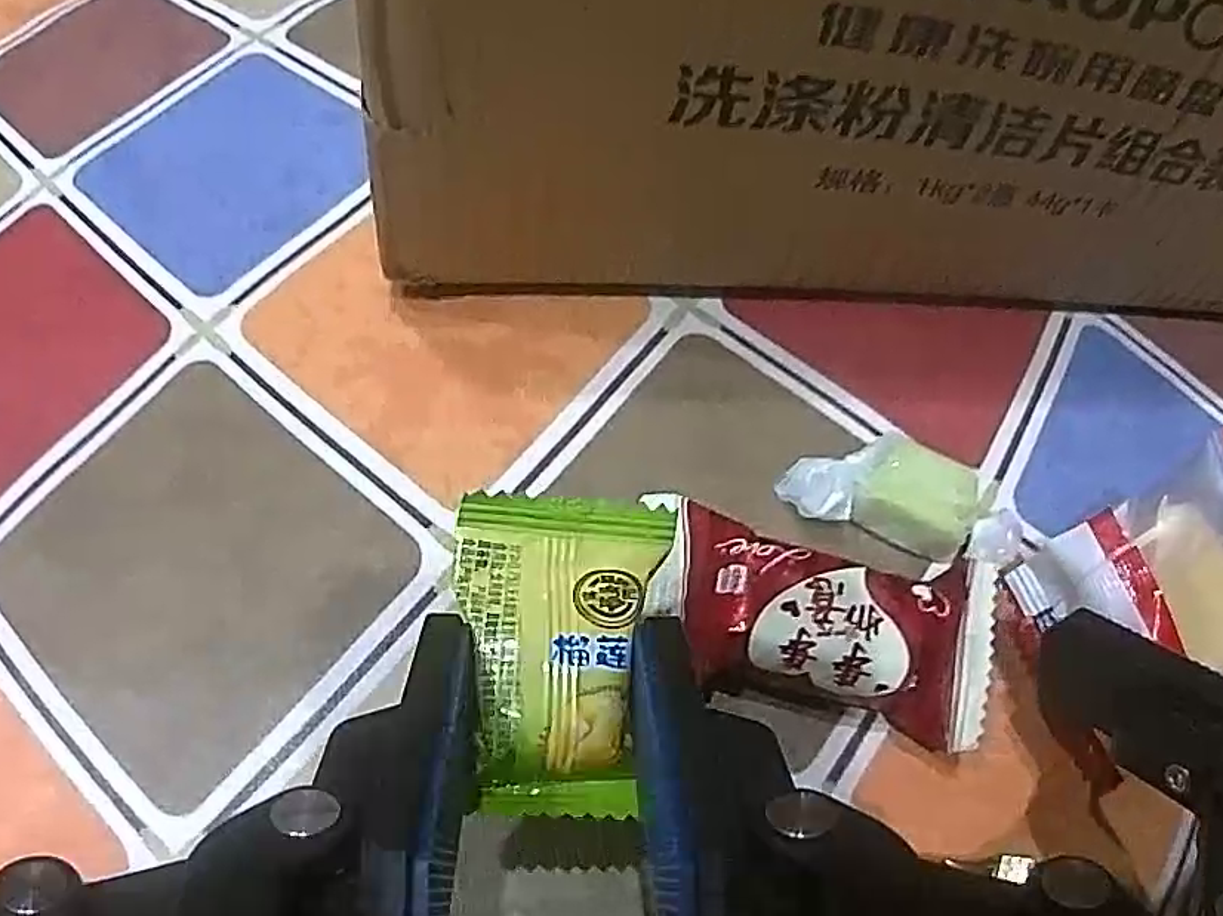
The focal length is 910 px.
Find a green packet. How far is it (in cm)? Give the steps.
Location: (548, 571)
Edges: (543, 815), (567, 499)
Size in pixels = sqrt((567 - 543)^2 + (815 - 499)^2) = 317 px
True size ≈ 4.3 cm
Depth = focal length * true size / size in pixels = 910 * 4.3 / 317 = 12.3 cm
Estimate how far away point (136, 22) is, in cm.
24.7
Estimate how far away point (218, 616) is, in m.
0.152
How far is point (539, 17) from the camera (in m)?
0.130
